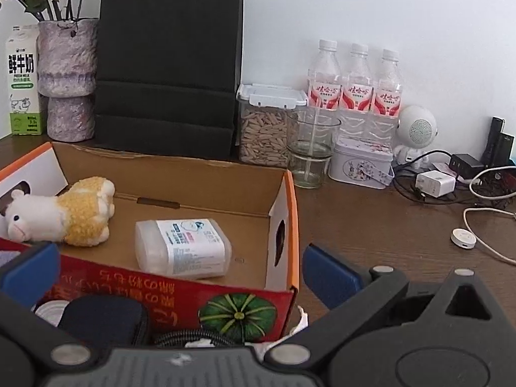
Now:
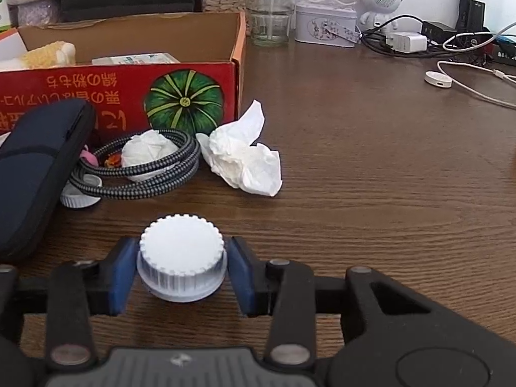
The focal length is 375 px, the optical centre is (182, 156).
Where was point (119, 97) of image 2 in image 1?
[174, 302]
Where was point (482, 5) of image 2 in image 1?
[511, 139]
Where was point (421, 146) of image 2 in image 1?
hidden
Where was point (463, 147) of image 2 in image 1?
hidden
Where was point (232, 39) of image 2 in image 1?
[275, 193]
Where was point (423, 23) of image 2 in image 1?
[451, 157]
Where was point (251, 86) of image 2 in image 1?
hidden
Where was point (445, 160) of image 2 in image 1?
hidden
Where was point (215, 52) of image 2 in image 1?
[256, 204]
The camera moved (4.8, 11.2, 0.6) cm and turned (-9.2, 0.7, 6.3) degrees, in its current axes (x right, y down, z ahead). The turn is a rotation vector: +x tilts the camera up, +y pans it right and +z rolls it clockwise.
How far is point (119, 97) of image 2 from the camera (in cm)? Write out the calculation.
Same point in image 1: (174, 302)
Lens distortion: too large to triangulate
Depth ≈ 28.0 cm
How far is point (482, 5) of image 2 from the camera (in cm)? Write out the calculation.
Same point in image 1: (511, 139)
Lens distortion: too large to triangulate
Depth ≈ 53.1 cm
